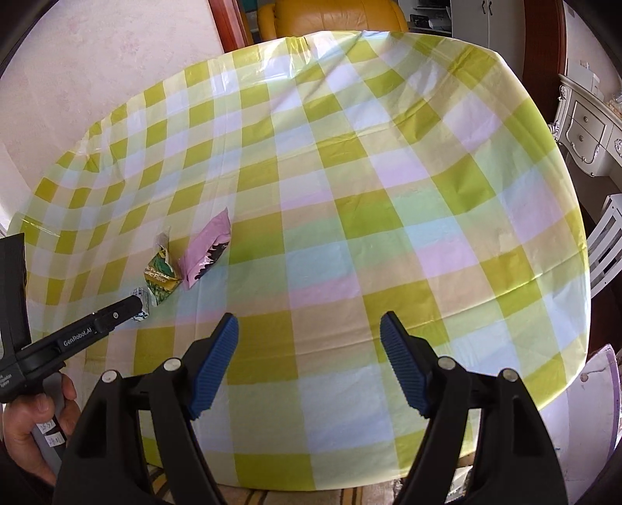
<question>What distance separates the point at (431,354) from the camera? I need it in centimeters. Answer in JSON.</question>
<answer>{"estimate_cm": 7.5}</answer>
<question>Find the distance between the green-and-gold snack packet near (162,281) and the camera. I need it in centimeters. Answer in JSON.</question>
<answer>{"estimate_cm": 20.5}</answer>
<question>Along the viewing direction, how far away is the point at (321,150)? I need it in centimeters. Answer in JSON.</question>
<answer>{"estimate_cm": 29.4}</answer>
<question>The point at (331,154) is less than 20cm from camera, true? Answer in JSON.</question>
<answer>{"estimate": false}</answer>
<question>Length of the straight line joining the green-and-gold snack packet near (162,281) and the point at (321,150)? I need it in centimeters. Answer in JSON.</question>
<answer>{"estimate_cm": 24.6}</answer>
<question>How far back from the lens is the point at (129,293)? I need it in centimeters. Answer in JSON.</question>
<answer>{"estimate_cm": 22.6}</answer>
